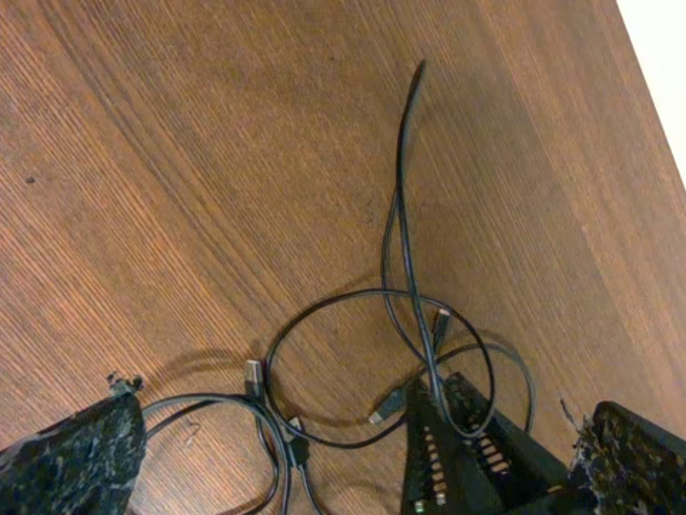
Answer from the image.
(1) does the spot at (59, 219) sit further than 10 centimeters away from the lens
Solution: yes
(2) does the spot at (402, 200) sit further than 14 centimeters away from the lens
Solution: yes
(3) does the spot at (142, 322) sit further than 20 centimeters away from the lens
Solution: yes
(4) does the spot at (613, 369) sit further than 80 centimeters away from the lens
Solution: no
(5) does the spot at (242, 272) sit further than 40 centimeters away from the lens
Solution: no
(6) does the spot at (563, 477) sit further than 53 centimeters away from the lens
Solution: no
